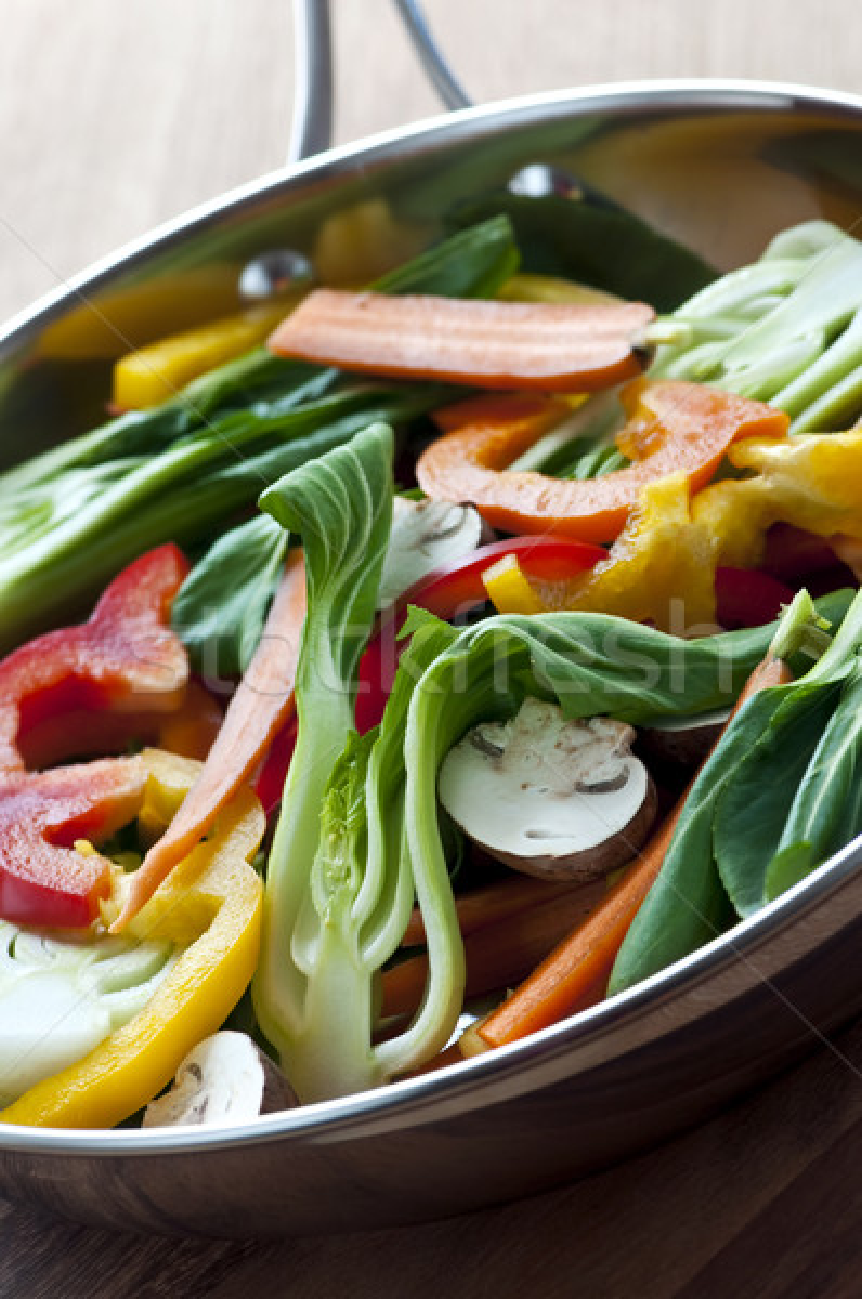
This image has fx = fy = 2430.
width (the yellow bell pepper slice located at (635, 570)) (centimeters): 3.0
sensor-to-bok choy located at (345, 808) distance (centimeters): 49.5
object width the sliced mushroom located at (551, 793) (centimeters): 4.3
